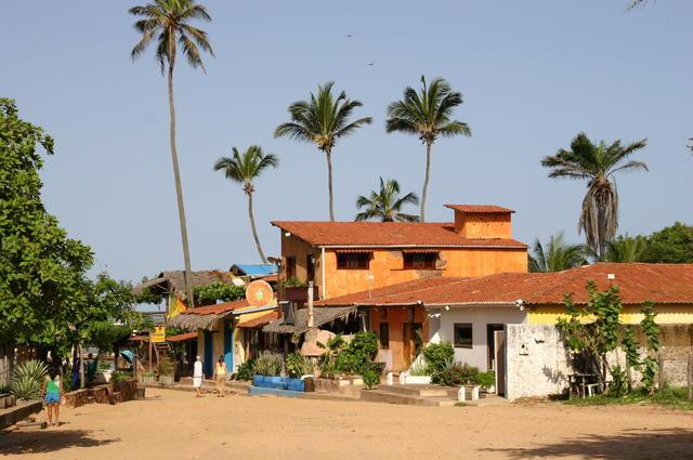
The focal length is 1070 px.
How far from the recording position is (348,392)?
36.2 meters

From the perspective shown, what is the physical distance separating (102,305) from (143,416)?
6463 millimetres

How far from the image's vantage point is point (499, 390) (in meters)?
31.0

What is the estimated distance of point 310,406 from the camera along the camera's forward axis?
32188mm

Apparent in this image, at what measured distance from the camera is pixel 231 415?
97.3 ft

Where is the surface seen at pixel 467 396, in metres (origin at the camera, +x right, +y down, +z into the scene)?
(3.48, 4.81, 30.80)

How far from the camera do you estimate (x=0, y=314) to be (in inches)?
757

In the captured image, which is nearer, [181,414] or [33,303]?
[33,303]

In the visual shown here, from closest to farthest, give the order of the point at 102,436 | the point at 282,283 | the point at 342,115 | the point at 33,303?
the point at 33,303, the point at 102,436, the point at 282,283, the point at 342,115

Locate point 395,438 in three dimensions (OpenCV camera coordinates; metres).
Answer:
(0.98, 4.15, 21.19)

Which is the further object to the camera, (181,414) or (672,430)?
(181,414)

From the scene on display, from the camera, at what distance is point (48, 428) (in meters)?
26.4

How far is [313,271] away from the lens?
47.8 m

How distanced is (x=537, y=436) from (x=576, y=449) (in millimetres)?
2695

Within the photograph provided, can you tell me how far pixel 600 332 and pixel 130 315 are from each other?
54.4ft

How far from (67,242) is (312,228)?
29.3m

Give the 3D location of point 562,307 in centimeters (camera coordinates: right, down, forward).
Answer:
(624, 225, 3084)

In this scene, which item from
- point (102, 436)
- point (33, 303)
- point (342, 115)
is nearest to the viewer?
point (33, 303)

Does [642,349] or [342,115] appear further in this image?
[342,115]

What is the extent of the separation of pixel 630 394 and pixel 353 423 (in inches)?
310

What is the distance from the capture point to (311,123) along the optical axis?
66.0 m

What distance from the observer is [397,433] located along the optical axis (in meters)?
22.2

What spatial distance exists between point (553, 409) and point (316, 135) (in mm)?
40727
